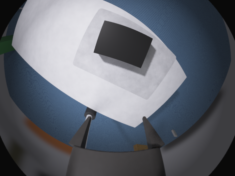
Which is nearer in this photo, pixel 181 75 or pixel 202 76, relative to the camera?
pixel 181 75

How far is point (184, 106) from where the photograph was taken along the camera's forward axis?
4.875ft

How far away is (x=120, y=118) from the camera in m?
0.59

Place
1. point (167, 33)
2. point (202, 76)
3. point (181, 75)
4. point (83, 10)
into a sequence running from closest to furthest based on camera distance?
point (83, 10)
point (181, 75)
point (167, 33)
point (202, 76)

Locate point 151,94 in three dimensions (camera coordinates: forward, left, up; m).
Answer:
(0.493, -0.231, -0.045)

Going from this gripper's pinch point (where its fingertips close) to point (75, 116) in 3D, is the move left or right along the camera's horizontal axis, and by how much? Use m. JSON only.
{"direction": "left", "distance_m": 0.919}

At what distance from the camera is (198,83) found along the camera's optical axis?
1.19 m

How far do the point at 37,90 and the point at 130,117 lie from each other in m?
2.10

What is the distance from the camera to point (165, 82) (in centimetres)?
45.2

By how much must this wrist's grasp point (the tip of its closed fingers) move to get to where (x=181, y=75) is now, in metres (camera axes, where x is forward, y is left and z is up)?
(0.292, -0.464, 0.146)

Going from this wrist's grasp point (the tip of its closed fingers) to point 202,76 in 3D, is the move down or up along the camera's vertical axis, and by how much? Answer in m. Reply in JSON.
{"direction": "up", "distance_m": 0.342}

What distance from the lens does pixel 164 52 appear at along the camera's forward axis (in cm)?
36.2

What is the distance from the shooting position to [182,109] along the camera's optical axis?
60.84 inches

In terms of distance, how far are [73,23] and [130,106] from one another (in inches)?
25.01

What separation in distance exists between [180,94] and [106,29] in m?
1.80

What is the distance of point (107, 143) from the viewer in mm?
2163

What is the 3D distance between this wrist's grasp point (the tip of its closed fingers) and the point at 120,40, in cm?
29.0

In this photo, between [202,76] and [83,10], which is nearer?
[83,10]

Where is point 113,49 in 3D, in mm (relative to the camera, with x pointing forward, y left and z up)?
(300, 16, 158)

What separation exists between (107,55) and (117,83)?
7.06 inches

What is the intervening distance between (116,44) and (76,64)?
25.3 centimetres

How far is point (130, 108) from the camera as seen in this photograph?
0.54 metres

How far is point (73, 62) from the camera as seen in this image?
38.1 centimetres

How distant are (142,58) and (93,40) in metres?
0.26

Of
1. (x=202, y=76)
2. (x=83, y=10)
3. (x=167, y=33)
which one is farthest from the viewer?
(x=202, y=76)

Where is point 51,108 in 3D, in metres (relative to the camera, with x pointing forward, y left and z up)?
(1.409, 1.594, -0.489)

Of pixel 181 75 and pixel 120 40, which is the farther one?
pixel 181 75
